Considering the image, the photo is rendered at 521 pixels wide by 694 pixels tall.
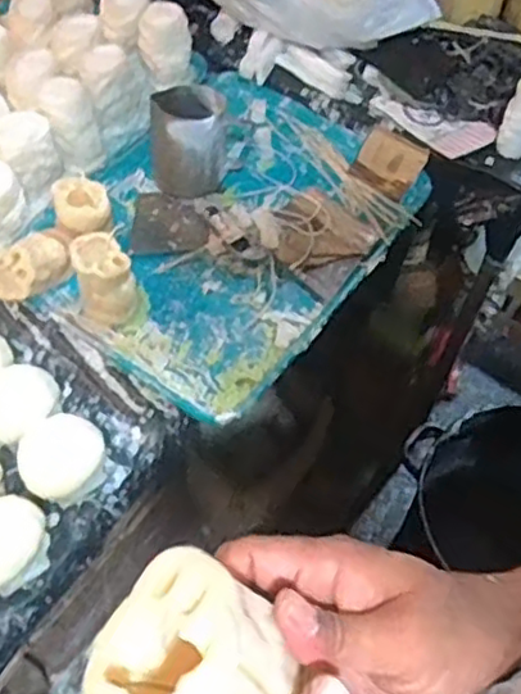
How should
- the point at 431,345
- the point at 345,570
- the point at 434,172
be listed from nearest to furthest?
the point at 345,570 → the point at 434,172 → the point at 431,345

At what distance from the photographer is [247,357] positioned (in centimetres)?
82.5

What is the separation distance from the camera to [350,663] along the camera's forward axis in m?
0.315

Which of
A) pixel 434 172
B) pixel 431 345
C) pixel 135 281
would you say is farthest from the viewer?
pixel 431 345

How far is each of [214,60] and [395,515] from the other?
2.850 ft

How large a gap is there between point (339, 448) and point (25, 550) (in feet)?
2.663

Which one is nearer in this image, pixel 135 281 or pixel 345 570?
pixel 345 570

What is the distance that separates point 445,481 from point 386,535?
206mm

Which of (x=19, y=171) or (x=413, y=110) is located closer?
(x=19, y=171)

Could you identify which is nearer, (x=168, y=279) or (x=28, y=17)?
(x=168, y=279)

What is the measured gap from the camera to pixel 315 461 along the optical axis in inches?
54.52

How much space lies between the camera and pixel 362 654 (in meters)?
0.316

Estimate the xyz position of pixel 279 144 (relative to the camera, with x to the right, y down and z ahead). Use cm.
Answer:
(2.4, -26.3, 97.4)

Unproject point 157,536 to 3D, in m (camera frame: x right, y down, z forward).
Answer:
(-0.167, 0.306, 1.270)

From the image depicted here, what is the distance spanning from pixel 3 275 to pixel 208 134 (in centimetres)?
27.6

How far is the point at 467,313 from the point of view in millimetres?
1396

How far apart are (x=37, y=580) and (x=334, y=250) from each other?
0.462m

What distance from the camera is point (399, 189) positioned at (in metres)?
0.927

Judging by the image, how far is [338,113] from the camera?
37.91 inches

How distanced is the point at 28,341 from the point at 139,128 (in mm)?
324

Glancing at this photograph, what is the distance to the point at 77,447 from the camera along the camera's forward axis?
719 mm

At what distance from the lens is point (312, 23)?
0.924m

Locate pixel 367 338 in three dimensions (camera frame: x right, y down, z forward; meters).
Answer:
(0.199, -0.018, 1.422)
